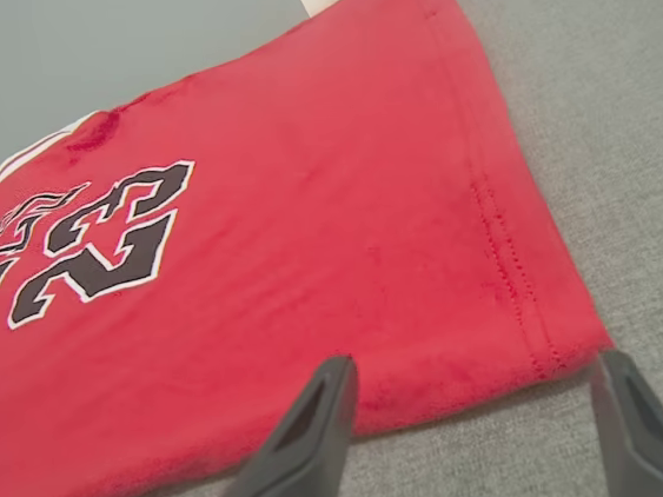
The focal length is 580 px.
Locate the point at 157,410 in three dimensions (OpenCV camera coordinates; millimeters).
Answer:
(-50, 48, 182)

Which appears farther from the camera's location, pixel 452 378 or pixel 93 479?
pixel 93 479

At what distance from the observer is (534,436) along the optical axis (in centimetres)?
11.6

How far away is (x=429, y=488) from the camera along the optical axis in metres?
0.121

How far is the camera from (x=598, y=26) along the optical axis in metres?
0.215

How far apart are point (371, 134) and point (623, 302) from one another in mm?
128

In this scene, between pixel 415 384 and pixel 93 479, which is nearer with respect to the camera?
pixel 415 384

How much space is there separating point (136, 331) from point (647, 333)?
166mm

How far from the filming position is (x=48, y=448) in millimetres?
195

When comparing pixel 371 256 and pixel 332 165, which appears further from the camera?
pixel 332 165

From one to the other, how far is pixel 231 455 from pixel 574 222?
0.111 m

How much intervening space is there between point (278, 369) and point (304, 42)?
22.5 cm

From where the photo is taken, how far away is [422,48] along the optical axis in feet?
0.855

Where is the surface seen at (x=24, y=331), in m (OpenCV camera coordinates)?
(-0.119, 0.034, 0.257)

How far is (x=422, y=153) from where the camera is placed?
8.03 inches

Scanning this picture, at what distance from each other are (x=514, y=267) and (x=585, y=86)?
0.278 feet

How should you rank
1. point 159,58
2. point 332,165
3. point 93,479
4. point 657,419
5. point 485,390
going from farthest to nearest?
point 159,58, point 332,165, point 93,479, point 485,390, point 657,419

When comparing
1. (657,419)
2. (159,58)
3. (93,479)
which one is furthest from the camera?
(159,58)

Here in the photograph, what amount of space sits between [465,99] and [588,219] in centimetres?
8.1

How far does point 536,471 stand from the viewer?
11.0cm

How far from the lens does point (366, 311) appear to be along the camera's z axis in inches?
6.52

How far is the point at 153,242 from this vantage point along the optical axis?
0.255 m

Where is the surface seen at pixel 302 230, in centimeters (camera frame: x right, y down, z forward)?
(-0.9, -0.6, 20.8)
